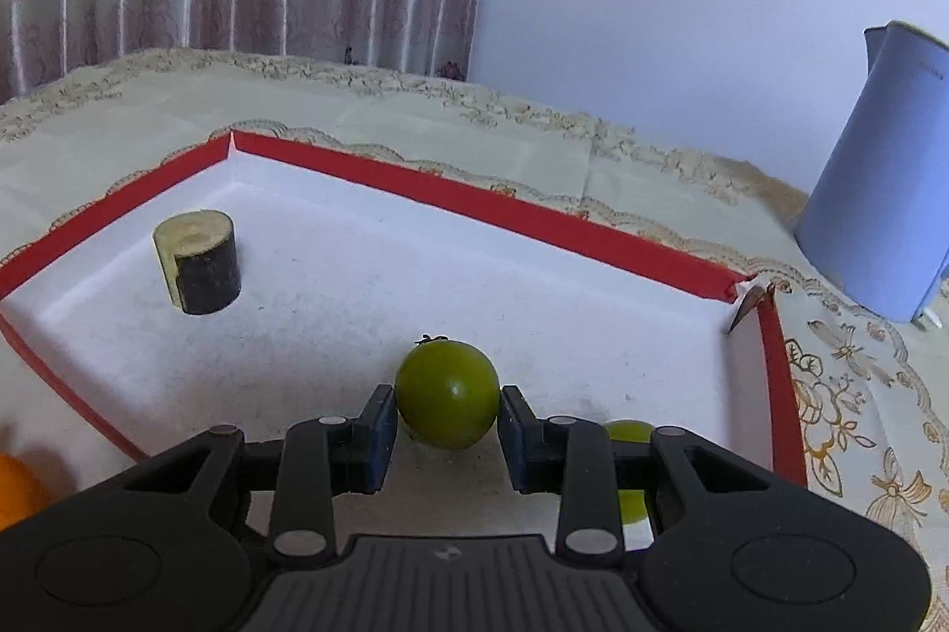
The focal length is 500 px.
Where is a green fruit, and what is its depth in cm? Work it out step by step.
Pixel: (445, 383)
Edge pixels: (433, 447), (459, 342)
Span in the image = √((459 - 433)² + (447 - 342)²) = 108 px
Actual span ≈ 3.1 cm
Distance = focal length × actual span / span in the image = 500 × 3.1 / 108 = 14.4 cm
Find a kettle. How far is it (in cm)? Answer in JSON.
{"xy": [854, 234], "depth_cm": 29.6}
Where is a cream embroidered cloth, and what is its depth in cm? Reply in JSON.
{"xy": [77, 147], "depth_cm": 32.4}
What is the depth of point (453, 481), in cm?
15.6
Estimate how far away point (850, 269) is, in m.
0.30
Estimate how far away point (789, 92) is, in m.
0.76
